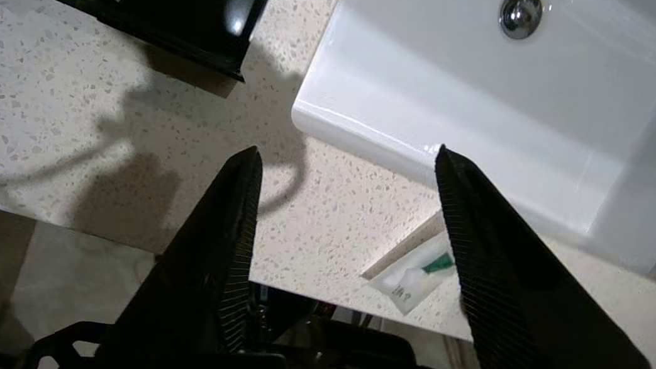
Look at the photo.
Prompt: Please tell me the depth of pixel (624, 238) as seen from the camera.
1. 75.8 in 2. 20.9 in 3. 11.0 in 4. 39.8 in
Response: 2

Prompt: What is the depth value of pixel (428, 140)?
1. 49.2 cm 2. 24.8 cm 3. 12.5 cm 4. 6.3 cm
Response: 1

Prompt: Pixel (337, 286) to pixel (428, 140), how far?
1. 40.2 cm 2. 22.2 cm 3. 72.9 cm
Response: 2

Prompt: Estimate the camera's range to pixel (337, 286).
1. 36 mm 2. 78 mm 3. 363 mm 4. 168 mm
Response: 3

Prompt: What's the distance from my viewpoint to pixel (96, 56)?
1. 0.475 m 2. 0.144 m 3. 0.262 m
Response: 3

